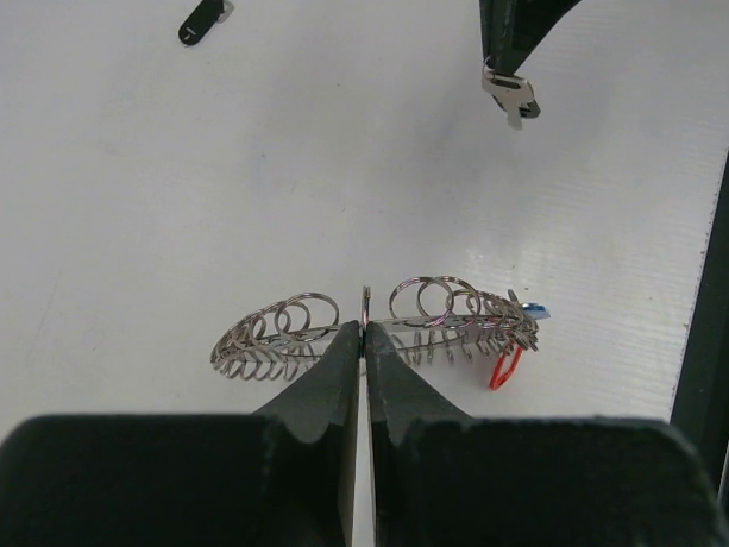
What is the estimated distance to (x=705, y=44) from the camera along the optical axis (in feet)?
0.959

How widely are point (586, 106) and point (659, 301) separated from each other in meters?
0.132

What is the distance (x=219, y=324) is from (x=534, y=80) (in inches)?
10.81

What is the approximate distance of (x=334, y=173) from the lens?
335mm

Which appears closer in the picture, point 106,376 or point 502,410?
point 502,410

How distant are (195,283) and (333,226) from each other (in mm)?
111

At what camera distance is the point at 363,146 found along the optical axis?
33.4cm

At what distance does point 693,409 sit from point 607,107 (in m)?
0.190

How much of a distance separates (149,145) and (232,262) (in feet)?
0.425

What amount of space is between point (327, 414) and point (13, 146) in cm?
47.4

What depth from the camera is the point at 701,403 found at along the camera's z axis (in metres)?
0.258

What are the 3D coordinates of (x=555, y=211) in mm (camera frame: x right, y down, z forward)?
(121, -39, 293)

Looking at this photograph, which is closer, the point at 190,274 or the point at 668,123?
the point at 668,123

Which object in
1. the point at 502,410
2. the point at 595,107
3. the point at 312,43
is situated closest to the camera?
the point at 502,410

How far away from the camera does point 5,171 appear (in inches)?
16.16

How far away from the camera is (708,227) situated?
0.894ft

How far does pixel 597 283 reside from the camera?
279mm

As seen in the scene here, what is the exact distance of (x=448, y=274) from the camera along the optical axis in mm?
301

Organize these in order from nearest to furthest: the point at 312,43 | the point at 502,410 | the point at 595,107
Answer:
the point at 502,410
the point at 595,107
the point at 312,43

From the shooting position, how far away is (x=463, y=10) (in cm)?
33.6

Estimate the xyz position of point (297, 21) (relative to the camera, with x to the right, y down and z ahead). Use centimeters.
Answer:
(-5.3, -19.8, 36.8)

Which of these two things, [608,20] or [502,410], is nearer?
[502,410]

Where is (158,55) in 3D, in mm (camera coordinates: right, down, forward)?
(-174, -185, 395)
